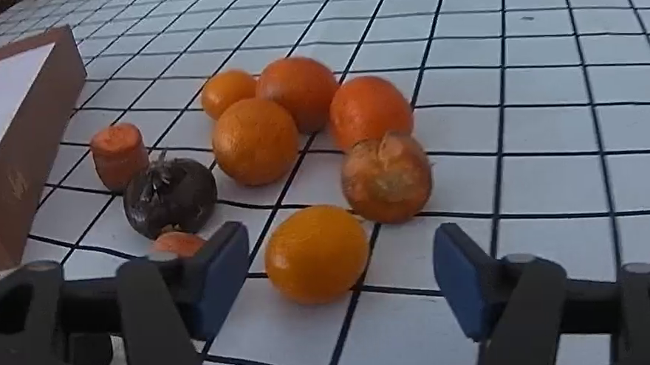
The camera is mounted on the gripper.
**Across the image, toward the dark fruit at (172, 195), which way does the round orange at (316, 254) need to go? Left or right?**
left

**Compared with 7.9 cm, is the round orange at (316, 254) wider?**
no

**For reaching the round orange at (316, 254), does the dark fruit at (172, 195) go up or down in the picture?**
down

